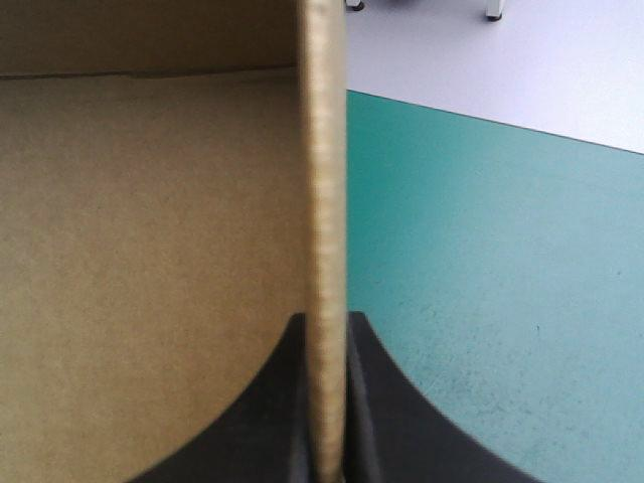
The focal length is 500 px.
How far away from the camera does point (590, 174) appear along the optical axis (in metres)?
0.504

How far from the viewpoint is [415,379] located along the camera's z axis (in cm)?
42.2

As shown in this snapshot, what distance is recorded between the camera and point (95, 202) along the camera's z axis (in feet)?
0.604

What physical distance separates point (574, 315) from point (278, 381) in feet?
1.348

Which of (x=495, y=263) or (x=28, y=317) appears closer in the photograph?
(x=28, y=317)

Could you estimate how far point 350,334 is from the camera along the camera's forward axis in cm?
10.5

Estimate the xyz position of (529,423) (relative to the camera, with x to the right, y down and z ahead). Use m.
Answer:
(0.161, 0.158, 0.387)

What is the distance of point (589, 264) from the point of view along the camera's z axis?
1.478 ft

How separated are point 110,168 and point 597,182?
18.54 inches

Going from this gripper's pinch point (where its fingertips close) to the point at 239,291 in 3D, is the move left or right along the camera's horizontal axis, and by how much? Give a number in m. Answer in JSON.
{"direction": "left", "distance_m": 0.031}

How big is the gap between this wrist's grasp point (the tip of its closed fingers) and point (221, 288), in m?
0.069

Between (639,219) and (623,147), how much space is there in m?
0.090

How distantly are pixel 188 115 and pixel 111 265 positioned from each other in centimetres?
6.2

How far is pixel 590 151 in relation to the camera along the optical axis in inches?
20.48

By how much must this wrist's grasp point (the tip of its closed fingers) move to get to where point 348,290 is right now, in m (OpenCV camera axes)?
(0.025, 0.038, 0.359)

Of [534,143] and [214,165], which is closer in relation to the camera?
[214,165]

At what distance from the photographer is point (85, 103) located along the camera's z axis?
0.606ft

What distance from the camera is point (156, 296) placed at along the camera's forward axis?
18.3cm

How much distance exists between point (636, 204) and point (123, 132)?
47.3 centimetres

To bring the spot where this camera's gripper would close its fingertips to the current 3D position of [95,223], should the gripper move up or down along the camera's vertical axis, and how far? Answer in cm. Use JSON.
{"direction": "up", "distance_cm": 3.0}

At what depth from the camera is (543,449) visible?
376 millimetres

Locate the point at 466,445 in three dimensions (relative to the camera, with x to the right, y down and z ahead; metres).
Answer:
(0.020, 0.031, 0.069)

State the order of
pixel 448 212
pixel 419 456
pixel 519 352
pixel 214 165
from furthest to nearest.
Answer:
1. pixel 448 212
2. pixel 519 352
3. pixel 214 165
4. pixel 419 456

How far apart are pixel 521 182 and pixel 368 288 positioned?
19.4 cm

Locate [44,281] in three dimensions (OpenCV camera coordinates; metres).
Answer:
(-0.102, 0.023, 0.186)

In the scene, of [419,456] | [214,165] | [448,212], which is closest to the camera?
[419,456]

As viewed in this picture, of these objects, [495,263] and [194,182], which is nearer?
[194,182]
